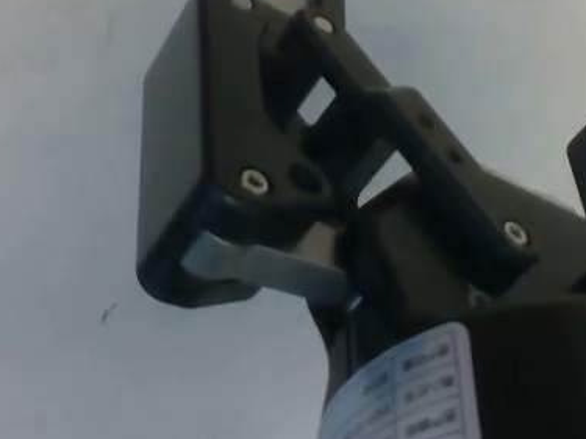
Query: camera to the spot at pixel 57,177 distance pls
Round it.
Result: Looks like 43 cm.
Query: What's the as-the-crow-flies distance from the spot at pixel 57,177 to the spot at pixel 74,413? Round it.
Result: 18 cm
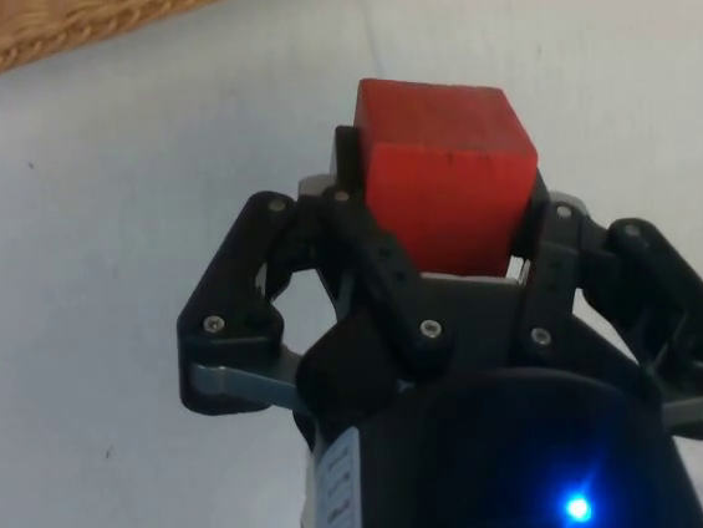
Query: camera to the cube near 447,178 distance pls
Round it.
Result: Looks like 19 cm.
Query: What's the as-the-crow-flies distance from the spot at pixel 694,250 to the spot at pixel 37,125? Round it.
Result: 45 cm
